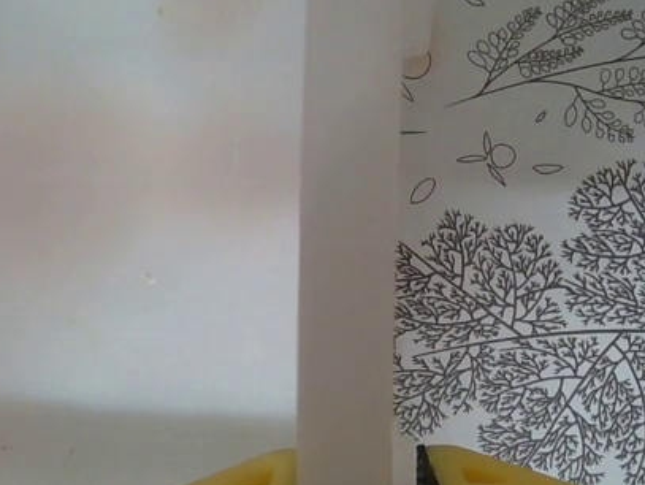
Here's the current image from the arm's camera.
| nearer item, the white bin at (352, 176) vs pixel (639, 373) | white bin at (352, 176) |
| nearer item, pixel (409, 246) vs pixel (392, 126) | pixel (392, 126) |
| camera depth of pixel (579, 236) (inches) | 6 |
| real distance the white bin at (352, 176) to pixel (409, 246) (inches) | 3 |
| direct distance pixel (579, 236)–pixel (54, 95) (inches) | 5 |
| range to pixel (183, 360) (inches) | 6 |
